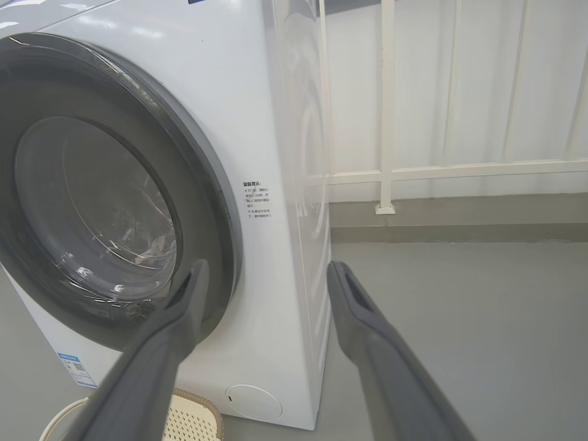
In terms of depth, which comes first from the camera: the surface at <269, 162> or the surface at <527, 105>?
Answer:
the surface at <269, 162>
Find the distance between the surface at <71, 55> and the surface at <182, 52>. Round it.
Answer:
11 cm
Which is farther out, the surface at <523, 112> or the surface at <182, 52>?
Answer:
the surface at <523, 112>
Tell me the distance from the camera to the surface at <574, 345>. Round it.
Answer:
64 cm
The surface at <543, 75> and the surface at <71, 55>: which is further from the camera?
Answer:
the surface at <543, 75>
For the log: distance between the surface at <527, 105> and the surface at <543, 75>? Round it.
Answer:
8 cm
